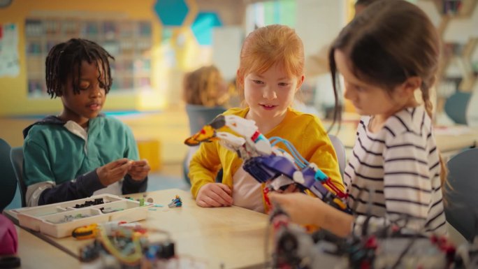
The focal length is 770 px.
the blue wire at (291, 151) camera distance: 203 centimeters.
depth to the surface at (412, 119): 181 centimeters.
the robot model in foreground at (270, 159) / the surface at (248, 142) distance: 7 centimeters.
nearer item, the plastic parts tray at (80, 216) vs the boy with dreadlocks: The plastic parts tray.
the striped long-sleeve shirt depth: 176 centimeters.
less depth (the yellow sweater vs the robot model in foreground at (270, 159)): The robot model in foreground.
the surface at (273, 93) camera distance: 223 centimeters.
